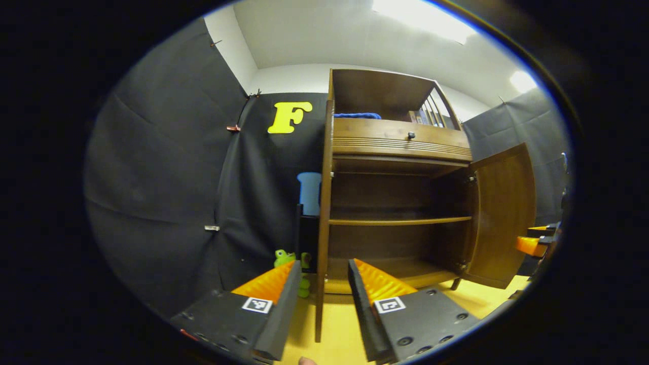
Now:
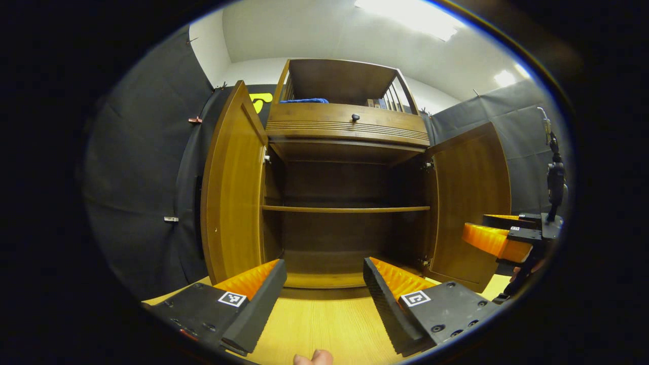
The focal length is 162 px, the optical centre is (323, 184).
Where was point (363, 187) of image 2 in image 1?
[408, 197]
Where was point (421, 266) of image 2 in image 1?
[458, 270]
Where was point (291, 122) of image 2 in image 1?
[352, 139]
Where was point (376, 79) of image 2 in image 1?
[415, 91]
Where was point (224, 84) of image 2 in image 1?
[258, 91]
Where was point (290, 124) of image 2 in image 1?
[351, 141]
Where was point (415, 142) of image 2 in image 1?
[460, 158]
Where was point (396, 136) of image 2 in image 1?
[444, 152]
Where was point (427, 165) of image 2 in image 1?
[470, 179]
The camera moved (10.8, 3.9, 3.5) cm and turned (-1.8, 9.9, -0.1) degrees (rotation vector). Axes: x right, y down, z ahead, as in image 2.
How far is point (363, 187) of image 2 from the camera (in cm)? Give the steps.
Same point in image 1: (408, 197)
Lens distortion: too large to triangulate
Depth by eye ≈ 83.6 cm
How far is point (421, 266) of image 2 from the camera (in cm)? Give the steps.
Same point in image 1: (458, 270)
Lens distortion: too large to triangulate
Depth by eye ≈ 44.1 cm
